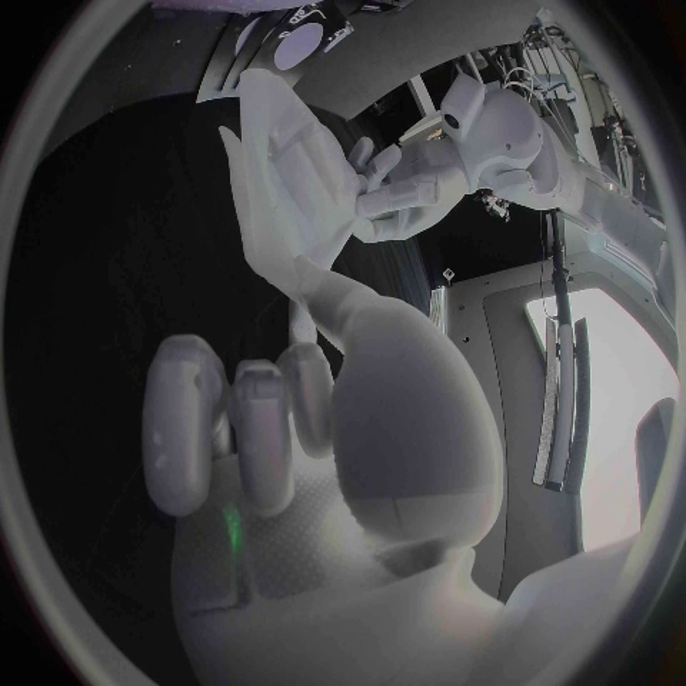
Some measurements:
I want to know how far the surface at 486,243 is from the camera.
2.18 m
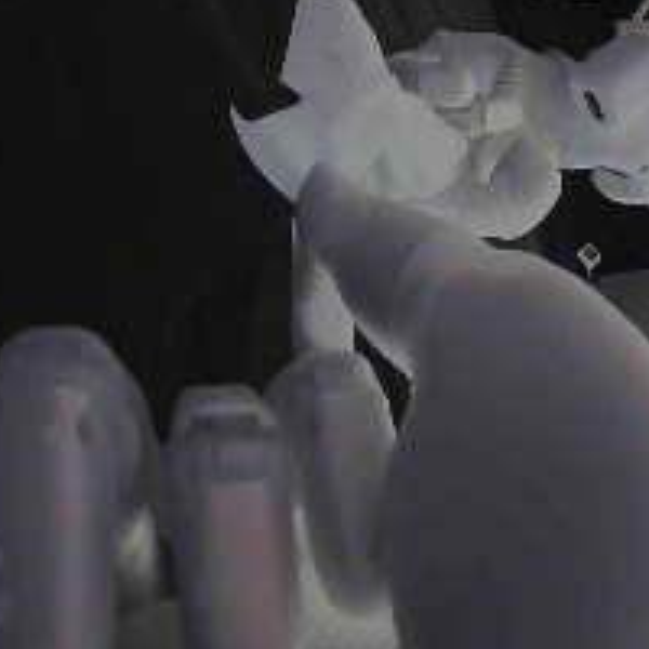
I want to know how far the surface at 397,17 is from the camera.
1.25 m
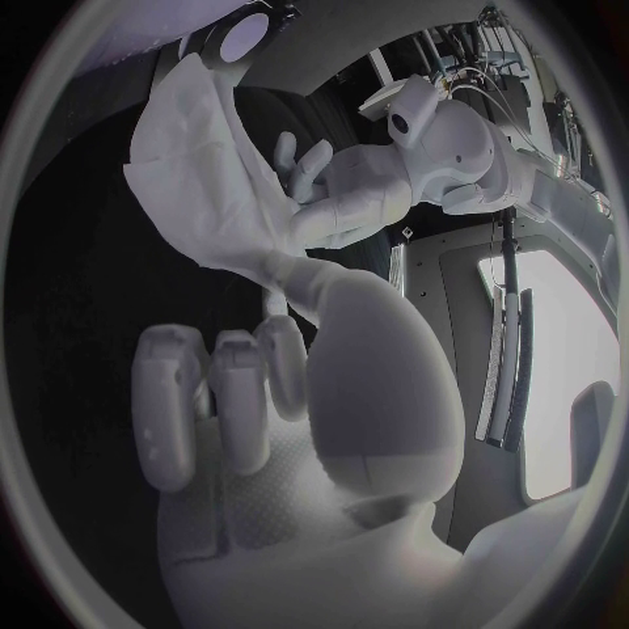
I want to know how far the surface at 274,127 is from the camera.
0.72 m
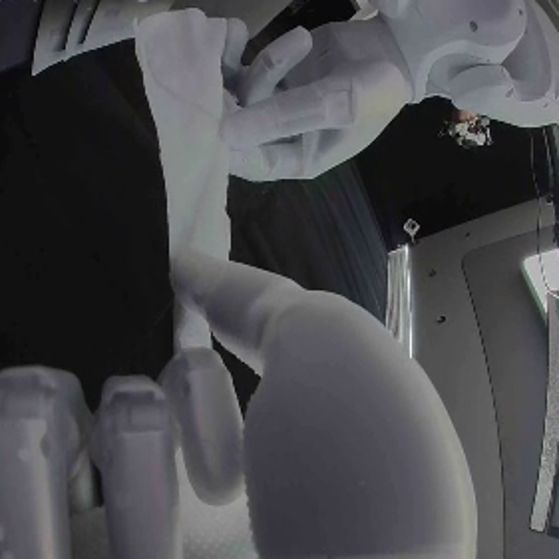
I want to know how far the surface at 48,102 is from the camera.
0.43 m
